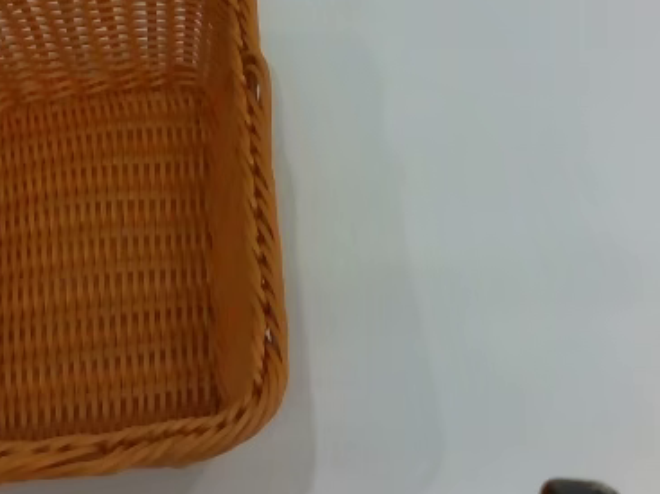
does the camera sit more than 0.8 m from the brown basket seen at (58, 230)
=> no
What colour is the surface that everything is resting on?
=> The surface is white with a slight bluish-grey tint.
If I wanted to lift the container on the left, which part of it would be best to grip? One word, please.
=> Rim
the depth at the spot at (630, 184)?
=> It's 0.573 m away.
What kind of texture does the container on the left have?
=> A woven wicker texture
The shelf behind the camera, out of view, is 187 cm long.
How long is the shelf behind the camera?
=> 187 cm
